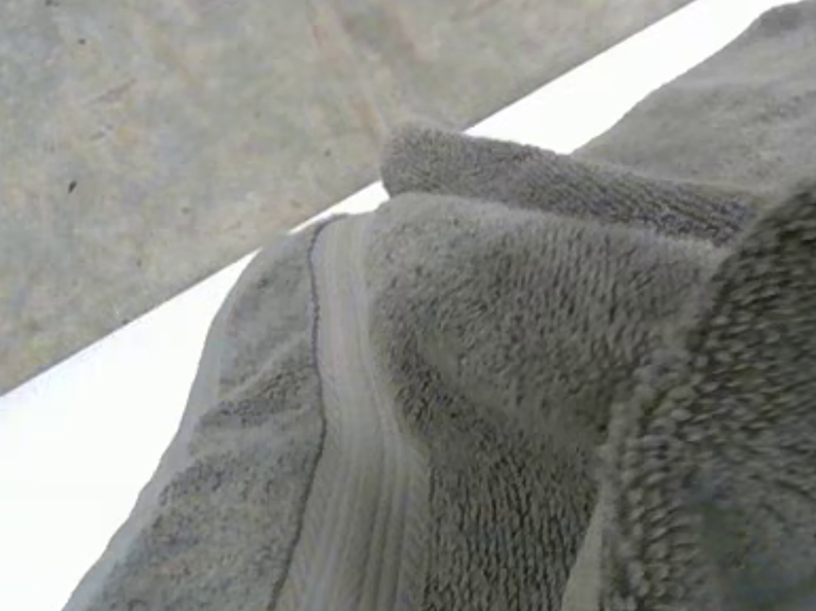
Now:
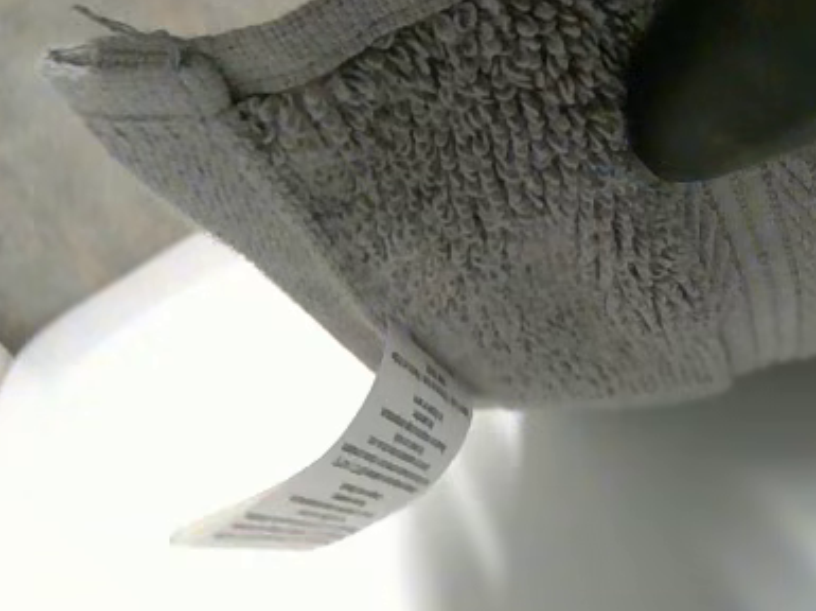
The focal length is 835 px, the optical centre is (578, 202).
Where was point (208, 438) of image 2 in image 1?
out of view
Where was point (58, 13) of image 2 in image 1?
out of view
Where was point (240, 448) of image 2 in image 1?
out of view
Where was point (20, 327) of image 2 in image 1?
out of view
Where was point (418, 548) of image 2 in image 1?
out of view
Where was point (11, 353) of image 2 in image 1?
out of view
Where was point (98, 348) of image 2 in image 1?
out of view
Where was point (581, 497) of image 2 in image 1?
out of view
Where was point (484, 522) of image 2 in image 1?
out of view
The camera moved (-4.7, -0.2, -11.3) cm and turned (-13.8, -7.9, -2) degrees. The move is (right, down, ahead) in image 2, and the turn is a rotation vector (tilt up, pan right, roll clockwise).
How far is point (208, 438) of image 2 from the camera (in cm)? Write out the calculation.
In image 1: out of view, so can't triangulate
Depth by eye: about 43.8 cm
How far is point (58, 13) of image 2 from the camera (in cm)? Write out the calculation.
In image 1: out of view, so can't triangulate
Depth by eye: about 62.1 cm
